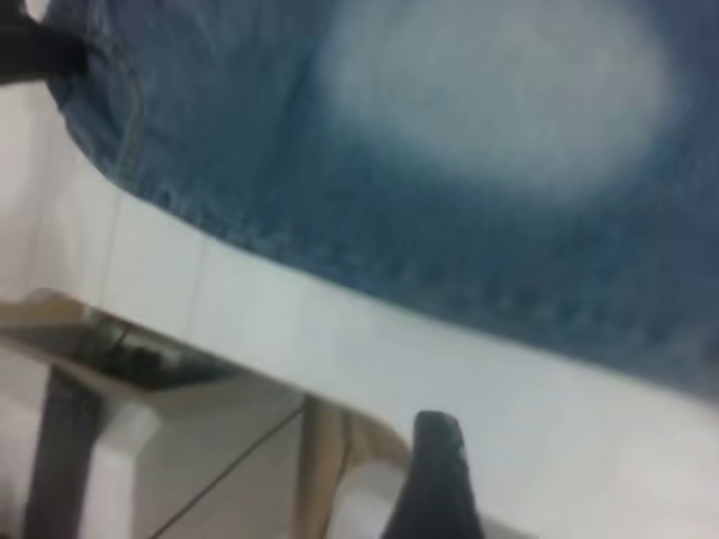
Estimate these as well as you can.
Question: I need the depth offset of the spot at (79, 435) relative to the spot at (189, 96), please.
Answer: 66.1 cm

Question: Tell me the distance between the camera and the spot at (187, 60).
Answer: 43.2 cm

Question: Depth estimate for the spot at (698, 253), please.
Answer: 26.5 cm

Question: which one is more distant the spot at (199, 188) or the spot at (626, 309)
Answer: the spot at (199, 188)

